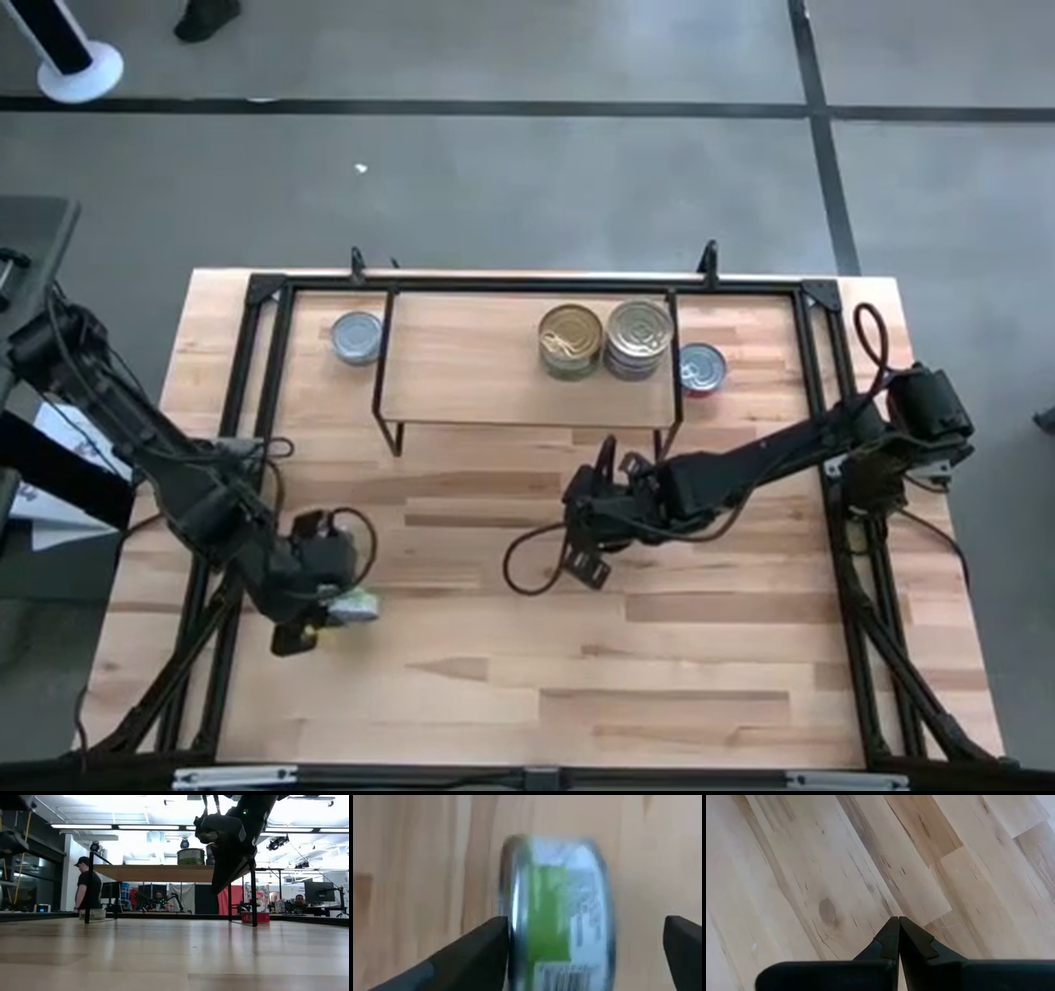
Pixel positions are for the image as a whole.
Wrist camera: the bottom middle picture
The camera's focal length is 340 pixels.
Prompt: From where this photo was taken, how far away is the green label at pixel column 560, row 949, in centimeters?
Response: 10.0 centimeters.

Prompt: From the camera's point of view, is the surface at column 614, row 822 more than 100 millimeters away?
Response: Yes.

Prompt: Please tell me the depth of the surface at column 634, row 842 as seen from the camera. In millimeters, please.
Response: 194 millimeters.

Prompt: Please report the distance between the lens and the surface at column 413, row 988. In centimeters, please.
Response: 6.5 centimeters.

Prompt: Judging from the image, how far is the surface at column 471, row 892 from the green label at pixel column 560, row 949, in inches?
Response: 3.5 inches.

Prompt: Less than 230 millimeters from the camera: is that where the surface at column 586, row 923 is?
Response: Yes.

